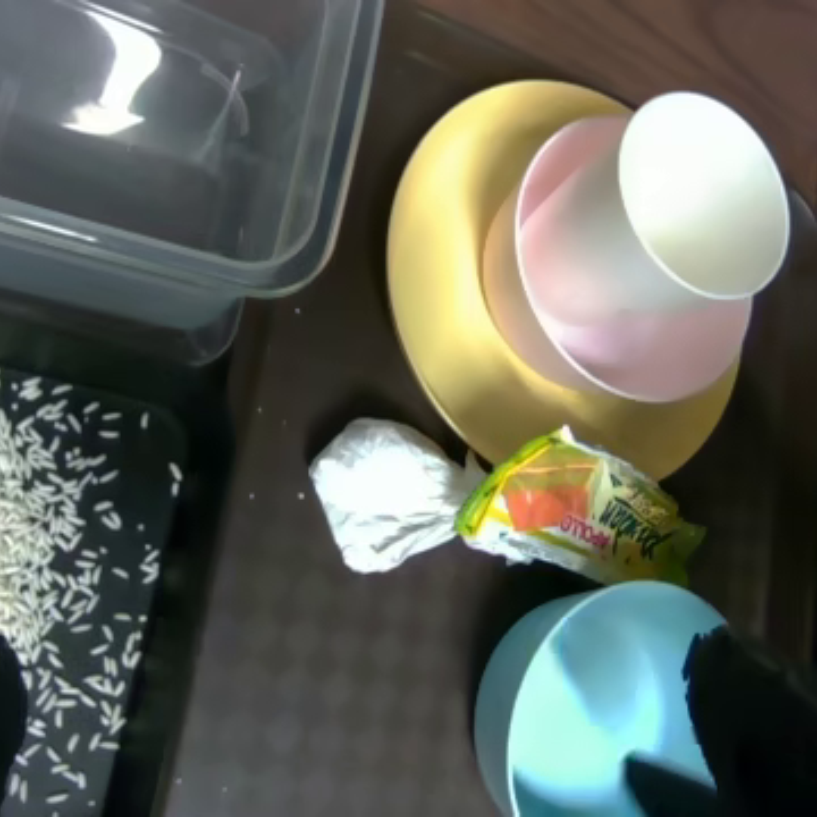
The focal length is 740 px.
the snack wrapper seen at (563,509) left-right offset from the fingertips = Right by 8 centimeters
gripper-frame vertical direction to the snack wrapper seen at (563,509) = Down
